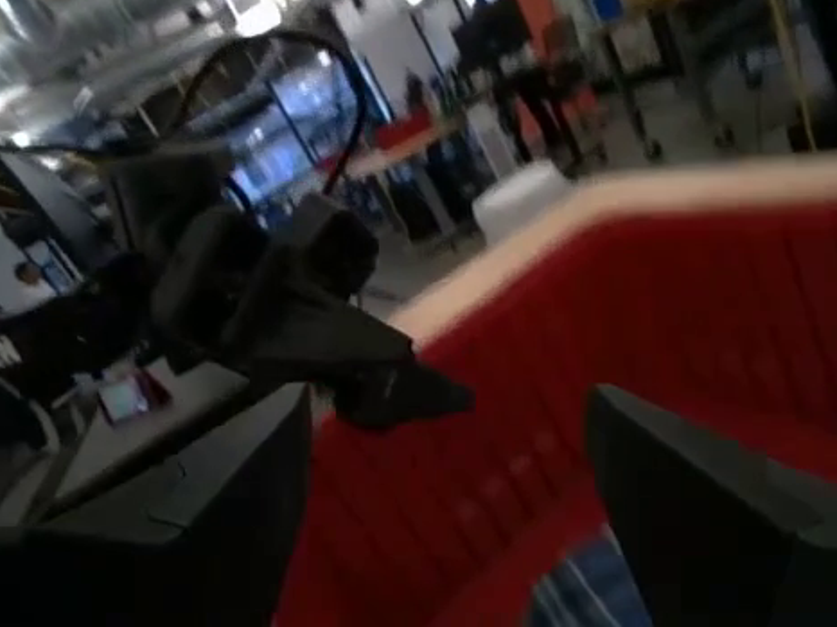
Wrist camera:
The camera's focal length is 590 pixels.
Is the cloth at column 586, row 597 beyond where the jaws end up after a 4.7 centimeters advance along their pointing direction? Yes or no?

Yes

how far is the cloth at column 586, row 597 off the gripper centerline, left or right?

Right by 7.0 centimeters

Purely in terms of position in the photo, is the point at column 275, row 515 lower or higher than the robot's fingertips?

Lower

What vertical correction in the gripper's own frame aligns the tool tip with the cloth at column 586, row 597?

Down by 15.0 centimeters

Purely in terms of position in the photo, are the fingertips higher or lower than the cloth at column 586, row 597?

Higher

